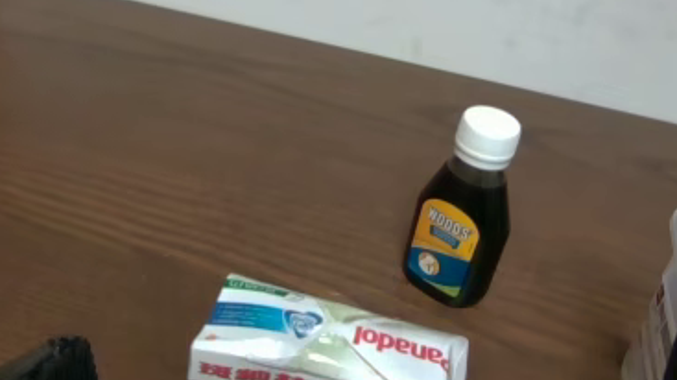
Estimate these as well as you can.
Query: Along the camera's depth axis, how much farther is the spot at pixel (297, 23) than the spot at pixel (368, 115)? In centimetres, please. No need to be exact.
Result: 11 cm.
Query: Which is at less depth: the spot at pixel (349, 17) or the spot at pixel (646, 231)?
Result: Pretty sure it's the spot at pixel (646, 231).
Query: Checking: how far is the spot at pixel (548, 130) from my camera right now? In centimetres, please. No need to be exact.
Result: Its depth is about 53 cm.
